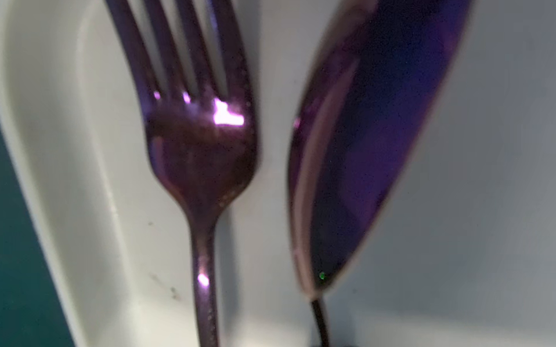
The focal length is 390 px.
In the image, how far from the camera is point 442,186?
75mm

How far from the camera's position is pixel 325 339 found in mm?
97

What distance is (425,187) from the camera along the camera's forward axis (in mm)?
76

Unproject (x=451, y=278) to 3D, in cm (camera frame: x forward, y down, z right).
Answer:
(8.3, 2.1, 3.9)

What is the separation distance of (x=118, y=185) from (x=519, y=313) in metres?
0.094

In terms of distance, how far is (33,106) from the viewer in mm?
83

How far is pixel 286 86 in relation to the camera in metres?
0.074

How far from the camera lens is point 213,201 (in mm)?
83

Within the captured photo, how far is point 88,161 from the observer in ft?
0.298

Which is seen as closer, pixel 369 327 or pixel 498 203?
pixel 498 203

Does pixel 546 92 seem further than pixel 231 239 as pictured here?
No

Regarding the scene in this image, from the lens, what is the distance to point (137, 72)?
0.073 m

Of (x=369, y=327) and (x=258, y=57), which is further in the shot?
(x=369, y=327)

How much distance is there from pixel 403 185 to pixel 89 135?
0.068 metres

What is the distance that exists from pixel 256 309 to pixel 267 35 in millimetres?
63

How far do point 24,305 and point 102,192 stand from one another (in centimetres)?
5.5

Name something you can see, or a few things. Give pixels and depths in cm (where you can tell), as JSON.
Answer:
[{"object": "fork", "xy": [201, 140], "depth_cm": 7.7}, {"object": "spoon", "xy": [388, 81]}]

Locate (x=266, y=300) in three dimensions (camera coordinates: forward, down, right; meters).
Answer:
(0.099, 0.029, -0.002)
